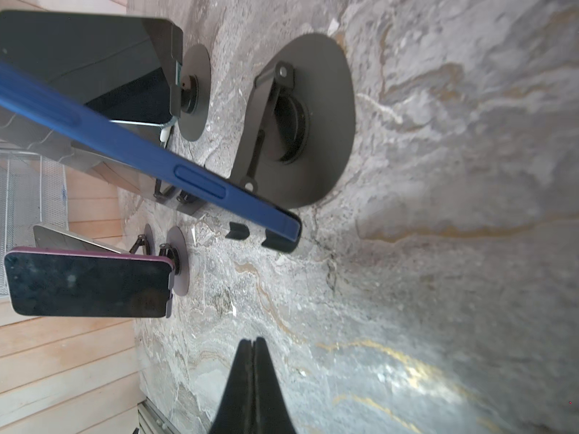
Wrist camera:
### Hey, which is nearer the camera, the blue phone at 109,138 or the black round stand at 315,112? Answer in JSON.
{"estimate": "blue phone"}

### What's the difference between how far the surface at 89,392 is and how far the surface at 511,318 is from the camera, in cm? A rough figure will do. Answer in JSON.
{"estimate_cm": 49}

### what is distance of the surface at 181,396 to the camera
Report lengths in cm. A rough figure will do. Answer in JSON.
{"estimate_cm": 31}

